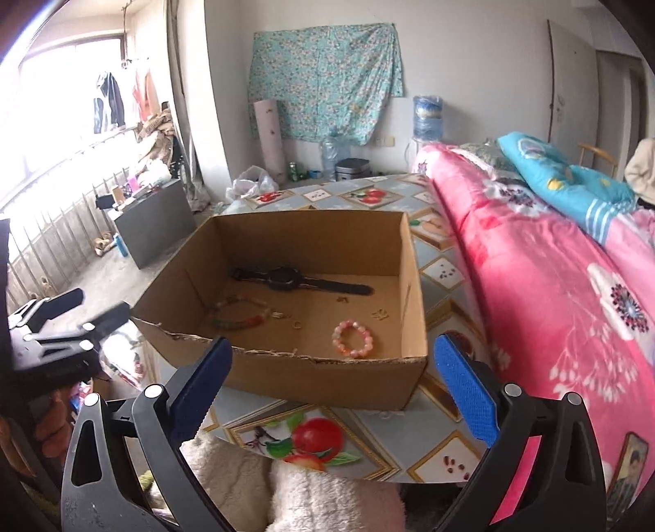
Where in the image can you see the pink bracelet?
(353,338)

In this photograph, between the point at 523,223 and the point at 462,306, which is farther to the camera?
the point at 523,223

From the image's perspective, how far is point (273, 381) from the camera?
0.21m

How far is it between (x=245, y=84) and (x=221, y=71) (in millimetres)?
385

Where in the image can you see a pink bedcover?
(552, 287)

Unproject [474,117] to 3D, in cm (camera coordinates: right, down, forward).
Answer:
(120.0, -130.4, 162.5)

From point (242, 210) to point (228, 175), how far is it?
4.614 ft

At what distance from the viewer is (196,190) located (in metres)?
1.80

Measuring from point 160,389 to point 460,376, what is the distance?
0.11m

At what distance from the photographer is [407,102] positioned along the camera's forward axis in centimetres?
171.3

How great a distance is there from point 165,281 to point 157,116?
2.26 m

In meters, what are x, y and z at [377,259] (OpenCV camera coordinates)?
(0.063, -0.014, 0.372)

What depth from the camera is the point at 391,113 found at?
180.4 cm

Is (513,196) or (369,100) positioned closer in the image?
(513,196)

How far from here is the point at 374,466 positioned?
0.18 meters

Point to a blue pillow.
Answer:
(573,183)

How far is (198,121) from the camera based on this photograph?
1483mm

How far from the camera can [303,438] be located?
0.691 feet

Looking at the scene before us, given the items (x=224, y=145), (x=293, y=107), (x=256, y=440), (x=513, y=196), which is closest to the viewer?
(x=256, y=440)

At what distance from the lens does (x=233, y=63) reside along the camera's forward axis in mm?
1453
